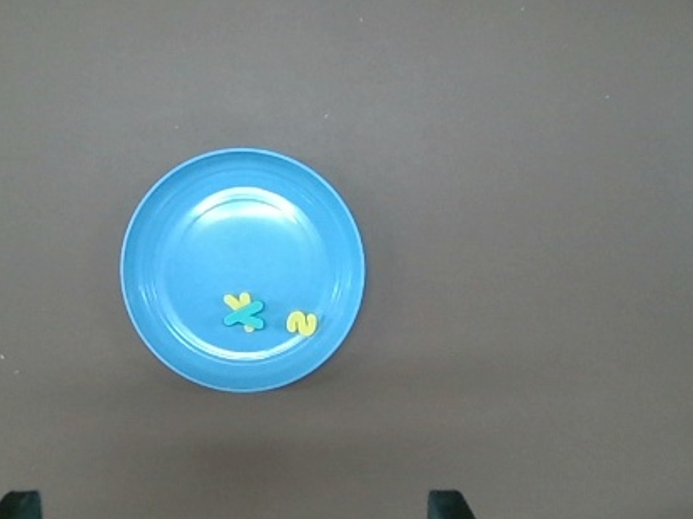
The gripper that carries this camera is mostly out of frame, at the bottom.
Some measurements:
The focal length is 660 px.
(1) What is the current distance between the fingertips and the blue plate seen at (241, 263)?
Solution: 0.386 meters
